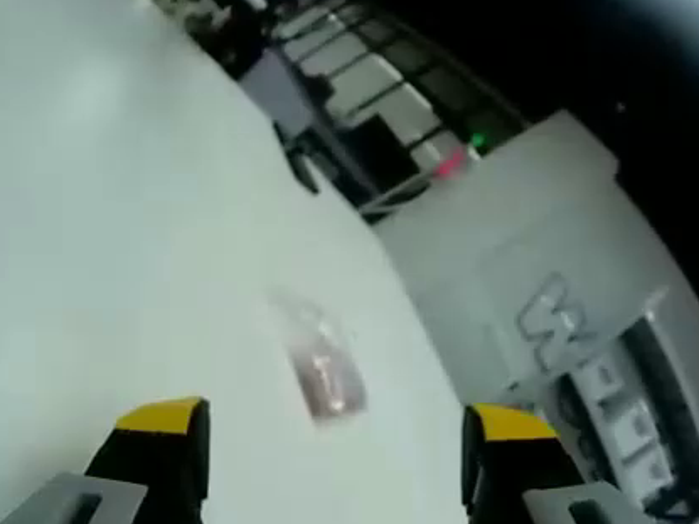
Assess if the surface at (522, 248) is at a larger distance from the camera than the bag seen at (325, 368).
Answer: Yes.
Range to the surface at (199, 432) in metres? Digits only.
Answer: 0.1
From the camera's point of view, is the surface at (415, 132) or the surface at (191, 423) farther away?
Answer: surface at (415, 132)
